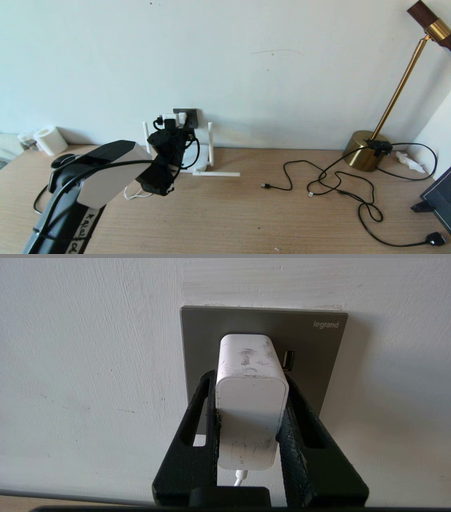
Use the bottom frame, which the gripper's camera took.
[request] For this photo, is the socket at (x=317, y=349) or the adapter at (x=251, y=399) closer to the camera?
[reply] The adapter
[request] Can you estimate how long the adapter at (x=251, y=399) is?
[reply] Around 71mm
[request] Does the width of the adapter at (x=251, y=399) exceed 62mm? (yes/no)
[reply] No
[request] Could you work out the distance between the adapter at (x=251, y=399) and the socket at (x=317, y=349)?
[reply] Around 61mm
